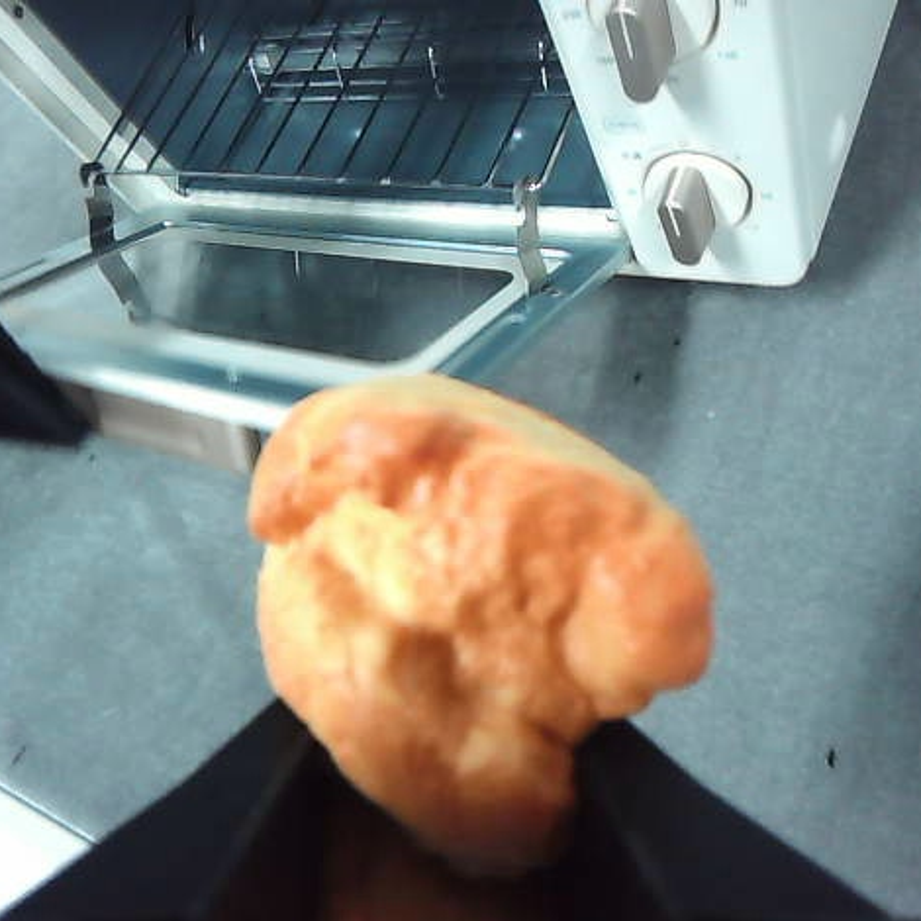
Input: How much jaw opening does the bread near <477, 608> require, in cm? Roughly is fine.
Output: Roughly 5 centimetres.
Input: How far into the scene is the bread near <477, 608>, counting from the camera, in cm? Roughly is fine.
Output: Estimated at 9 centimetres.
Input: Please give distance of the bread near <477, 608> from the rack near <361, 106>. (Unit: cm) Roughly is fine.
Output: I get 46 centimetres.
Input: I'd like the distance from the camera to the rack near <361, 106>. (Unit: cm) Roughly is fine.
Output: It's about 50 centimetres away.
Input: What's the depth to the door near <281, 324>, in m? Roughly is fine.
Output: The camera is 0.48 metres from the door near <281, 324>.
